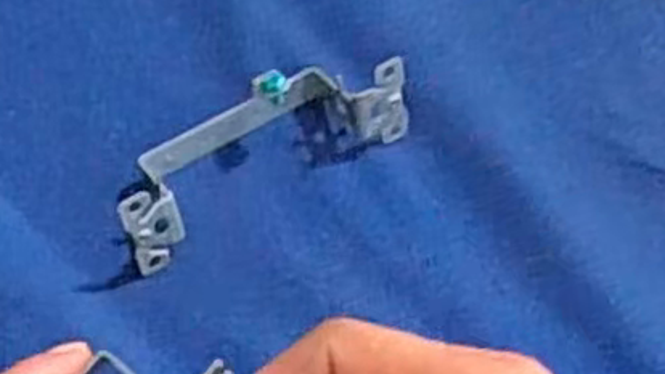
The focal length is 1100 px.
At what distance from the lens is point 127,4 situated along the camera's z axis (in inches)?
15.67

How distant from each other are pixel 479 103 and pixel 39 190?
15.6cm

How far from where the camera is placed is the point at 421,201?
376 mm

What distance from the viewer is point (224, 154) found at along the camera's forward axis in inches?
14.83

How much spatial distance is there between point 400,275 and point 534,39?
10.9cm

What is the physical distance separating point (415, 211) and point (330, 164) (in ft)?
0.109

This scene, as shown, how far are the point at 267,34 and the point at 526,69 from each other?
0.093m

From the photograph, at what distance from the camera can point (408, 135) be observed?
1.267 ft

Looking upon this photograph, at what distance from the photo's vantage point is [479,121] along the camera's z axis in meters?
0.393

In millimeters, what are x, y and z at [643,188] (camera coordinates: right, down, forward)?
(104, 1, 383)

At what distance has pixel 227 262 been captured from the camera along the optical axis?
35.8 centimetres

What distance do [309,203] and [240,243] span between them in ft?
0.091

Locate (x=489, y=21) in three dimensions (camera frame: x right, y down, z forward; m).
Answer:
(0.057, -0.060, 0.415)

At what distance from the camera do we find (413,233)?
370mm

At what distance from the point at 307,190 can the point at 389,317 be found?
0.052 meters

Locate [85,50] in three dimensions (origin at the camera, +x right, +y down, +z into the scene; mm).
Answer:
(-87, -48, 386)

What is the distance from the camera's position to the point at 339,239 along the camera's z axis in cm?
36.7

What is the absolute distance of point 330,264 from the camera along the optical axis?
0.362 m
